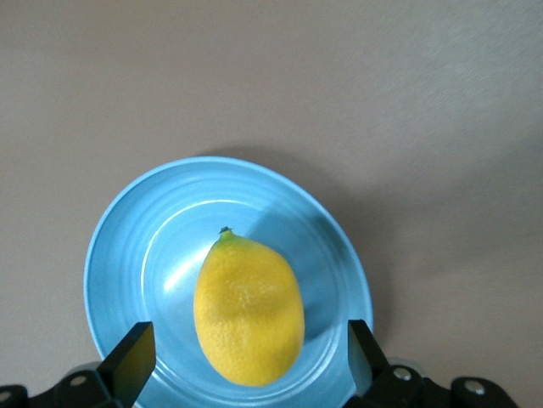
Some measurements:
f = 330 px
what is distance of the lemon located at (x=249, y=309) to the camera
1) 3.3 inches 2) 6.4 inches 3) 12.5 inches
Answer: 2) 6.4 inches
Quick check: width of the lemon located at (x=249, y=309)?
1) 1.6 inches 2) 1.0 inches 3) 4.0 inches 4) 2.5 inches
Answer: 4) 2.5 inches
